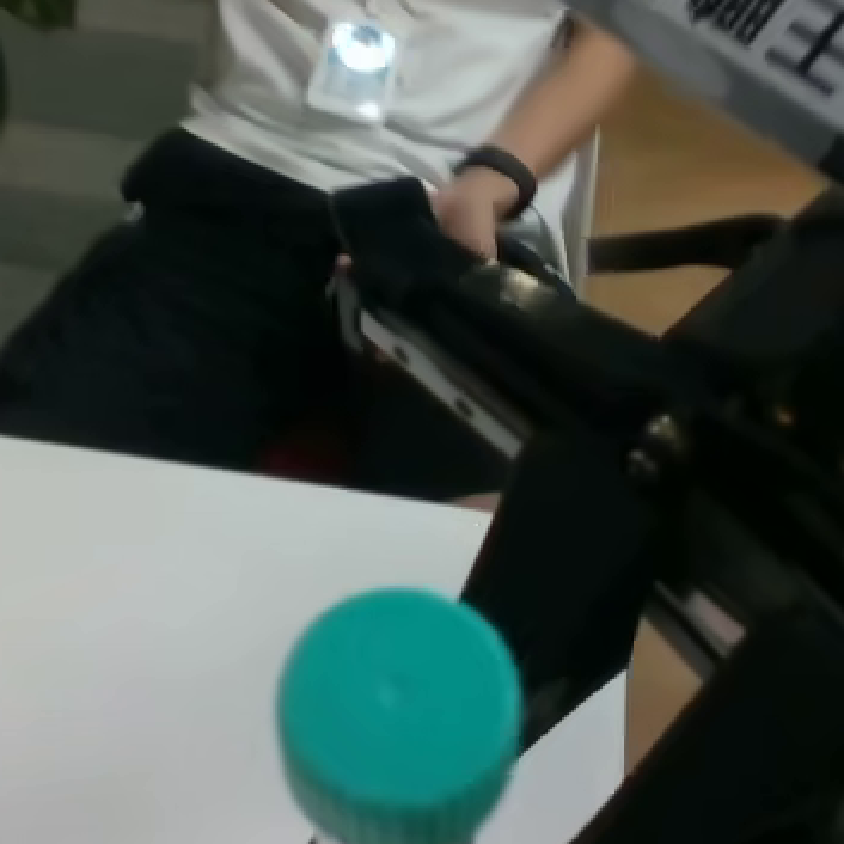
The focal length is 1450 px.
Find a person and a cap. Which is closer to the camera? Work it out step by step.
Person: pixel (345, 68), depth ~ 99.8 cm
Cap: pixel (395, 720), depth ~ 12.3 cm
Depths: 12.3 < 99.8
Closer to the camera: cap
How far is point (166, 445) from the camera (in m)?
0.885
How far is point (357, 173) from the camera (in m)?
1.010
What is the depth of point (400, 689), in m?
0.125
